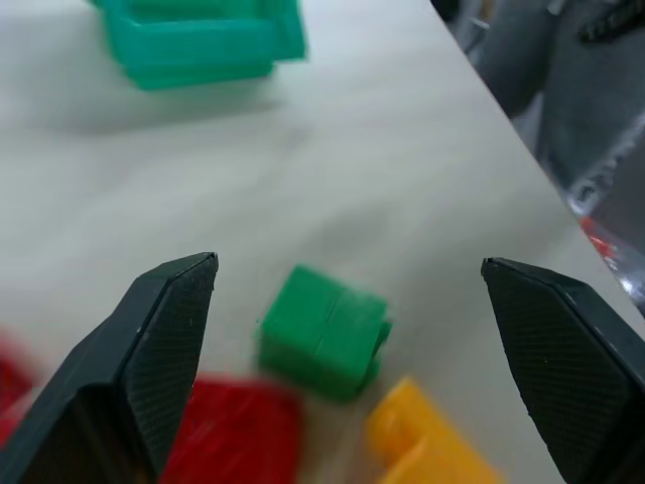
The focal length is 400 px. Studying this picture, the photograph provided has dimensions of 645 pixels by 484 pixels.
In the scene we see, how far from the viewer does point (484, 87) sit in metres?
0.349

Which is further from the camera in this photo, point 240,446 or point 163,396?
point 240,446

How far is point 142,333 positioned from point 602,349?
0.074 metres

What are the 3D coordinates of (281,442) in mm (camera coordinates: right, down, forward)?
(-12, 59, 117)

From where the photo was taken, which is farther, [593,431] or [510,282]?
[510,282]

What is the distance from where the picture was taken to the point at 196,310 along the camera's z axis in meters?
0.086

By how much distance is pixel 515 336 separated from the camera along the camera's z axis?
0.088 meters

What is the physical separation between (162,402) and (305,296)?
0.077 metres

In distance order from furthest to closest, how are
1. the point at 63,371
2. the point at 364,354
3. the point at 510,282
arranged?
the point at 364,354 → the point at 510,282 → the point at 63,371

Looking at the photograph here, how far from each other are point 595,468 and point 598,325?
23mm

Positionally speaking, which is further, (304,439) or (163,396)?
(304,439)

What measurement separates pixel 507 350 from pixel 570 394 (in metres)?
0.023

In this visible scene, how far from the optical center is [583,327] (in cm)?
6.7

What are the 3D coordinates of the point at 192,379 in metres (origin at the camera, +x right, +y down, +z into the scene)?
(-0.027, 0.028, 0.082)

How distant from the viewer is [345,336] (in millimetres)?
133

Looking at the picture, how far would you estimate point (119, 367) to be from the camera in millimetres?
57

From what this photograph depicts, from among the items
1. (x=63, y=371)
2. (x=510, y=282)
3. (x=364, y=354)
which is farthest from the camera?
(x=364, y=354)

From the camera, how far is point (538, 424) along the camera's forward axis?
0.077m

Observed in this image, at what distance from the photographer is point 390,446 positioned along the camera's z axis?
123 millimetres

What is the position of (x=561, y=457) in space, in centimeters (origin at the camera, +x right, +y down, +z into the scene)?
(4.3, 3.9, 7.1)

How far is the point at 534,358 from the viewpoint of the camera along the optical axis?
80 mm

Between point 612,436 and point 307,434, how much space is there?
9.5cm

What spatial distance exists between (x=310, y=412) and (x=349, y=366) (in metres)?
0.026
